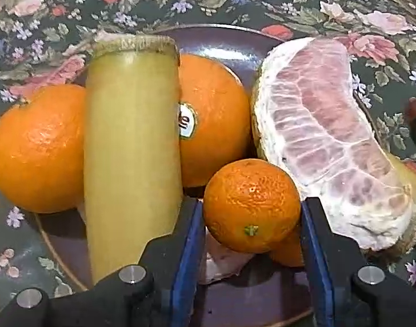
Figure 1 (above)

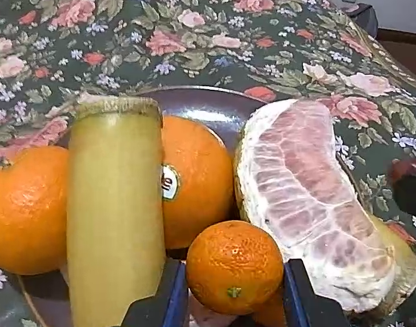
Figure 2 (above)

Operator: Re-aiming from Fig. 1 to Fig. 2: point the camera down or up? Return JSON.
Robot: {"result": "up"}
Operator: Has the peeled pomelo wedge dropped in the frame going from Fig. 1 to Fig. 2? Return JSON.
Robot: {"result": "yes"}
